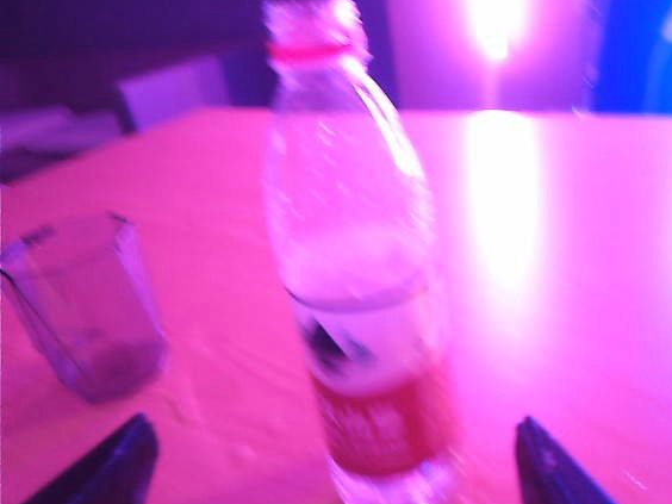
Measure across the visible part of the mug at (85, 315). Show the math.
True size ~ 12.5 cm
Endpoints: (58, 223), (110, 400)
Apparent size = sqrt((110 - 58)**2 + (400 - 223)**2) = 184 px
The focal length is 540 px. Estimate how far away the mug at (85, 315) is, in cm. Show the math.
Depth = focal length * true size / apparent size = 540 * 12.5 / 184 = 36.7 cm
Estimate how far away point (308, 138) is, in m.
0.186
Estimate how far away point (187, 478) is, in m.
0.301
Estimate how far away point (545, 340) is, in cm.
36.5
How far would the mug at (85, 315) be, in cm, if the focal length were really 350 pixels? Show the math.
Depth = focal length * true size / apparent size = 350 * 12.5 / 184 = 23.8 cm
